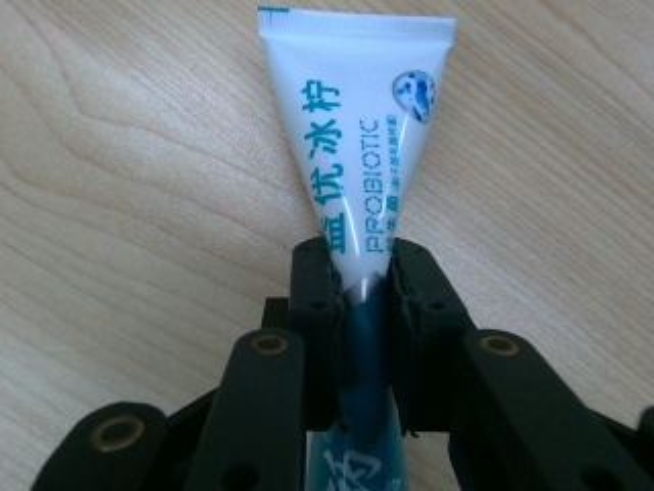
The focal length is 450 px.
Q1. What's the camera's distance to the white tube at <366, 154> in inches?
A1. 3.4

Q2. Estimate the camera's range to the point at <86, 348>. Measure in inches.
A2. 4.6

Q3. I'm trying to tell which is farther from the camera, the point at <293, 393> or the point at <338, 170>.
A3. point at <338, 170>

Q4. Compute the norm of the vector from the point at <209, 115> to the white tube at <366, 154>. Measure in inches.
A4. 2.2

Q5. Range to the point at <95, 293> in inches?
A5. 4.6

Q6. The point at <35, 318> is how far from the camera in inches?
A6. 4.6

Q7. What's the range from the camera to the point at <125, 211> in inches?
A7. 4.7

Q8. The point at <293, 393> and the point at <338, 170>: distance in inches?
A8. 1.8

